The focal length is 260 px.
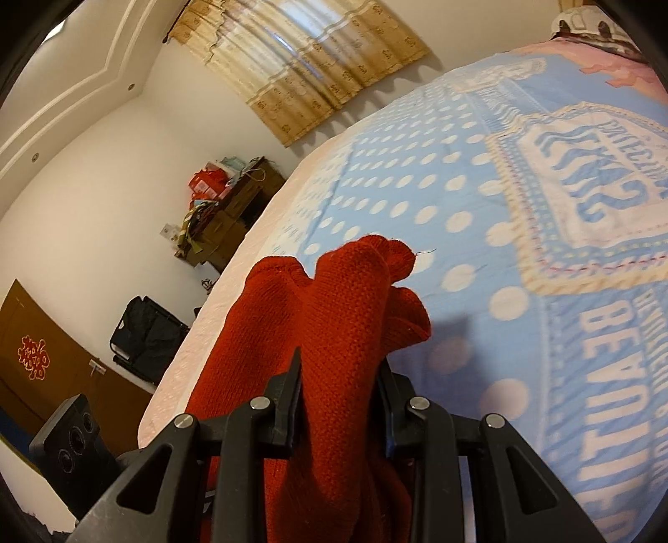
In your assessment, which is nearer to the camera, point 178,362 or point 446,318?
point 446,318

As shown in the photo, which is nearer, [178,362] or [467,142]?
[467,142]

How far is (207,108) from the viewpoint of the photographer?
187.9 centimetres

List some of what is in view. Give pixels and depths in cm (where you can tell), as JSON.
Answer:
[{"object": "black bag", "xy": [146, 334], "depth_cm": 155.4}, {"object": "cluttered dresser", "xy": [226, 217], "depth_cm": 187.1}, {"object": "printed panel", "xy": [585, 184]}, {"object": "red garment", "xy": [347, 301], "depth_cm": 8.7}, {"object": "brown door", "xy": [38, 368]}]

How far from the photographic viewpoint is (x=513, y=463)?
0.04 meters

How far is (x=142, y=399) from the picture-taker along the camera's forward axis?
143.5 centimetres

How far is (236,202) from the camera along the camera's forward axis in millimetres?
1960

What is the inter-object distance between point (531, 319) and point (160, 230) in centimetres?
252.5

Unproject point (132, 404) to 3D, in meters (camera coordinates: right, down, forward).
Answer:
(-1.593, 0.916, 1.360)

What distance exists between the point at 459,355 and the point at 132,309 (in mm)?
2170

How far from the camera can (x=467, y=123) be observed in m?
0.34

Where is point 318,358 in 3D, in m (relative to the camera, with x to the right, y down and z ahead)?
(-0.006, 0.023, 0.082)

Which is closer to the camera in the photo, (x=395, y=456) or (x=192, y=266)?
(x=395, y=456)

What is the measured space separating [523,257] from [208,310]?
28.40 inches

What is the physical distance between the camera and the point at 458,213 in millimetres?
236

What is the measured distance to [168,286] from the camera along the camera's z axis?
74.77 inches

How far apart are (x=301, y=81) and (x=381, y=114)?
1.24m

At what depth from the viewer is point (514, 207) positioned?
18.7 centimetres
